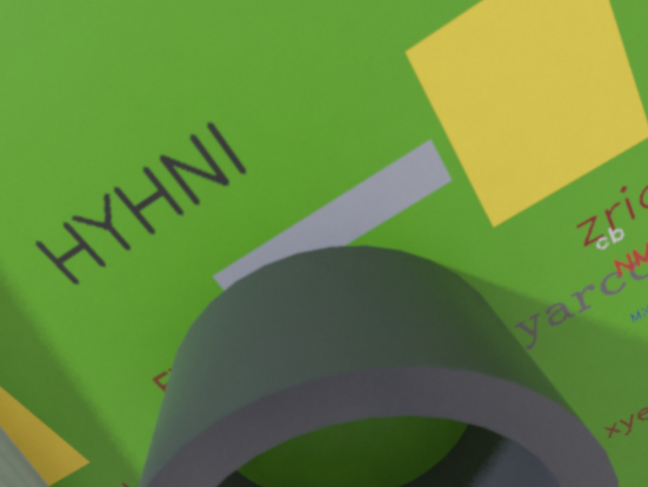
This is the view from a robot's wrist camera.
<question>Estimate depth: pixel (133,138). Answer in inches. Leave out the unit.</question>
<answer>4.2</answer>
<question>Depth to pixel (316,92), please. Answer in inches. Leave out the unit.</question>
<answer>4.2</answer>
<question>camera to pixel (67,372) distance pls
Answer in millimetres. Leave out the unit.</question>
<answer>127</answer>
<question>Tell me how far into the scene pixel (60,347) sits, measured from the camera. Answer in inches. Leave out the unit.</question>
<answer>4.9</answer>
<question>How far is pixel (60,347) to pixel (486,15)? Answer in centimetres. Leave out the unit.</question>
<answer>12.3</answer>
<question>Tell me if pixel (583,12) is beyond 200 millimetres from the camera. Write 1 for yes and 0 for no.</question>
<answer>0</answer>
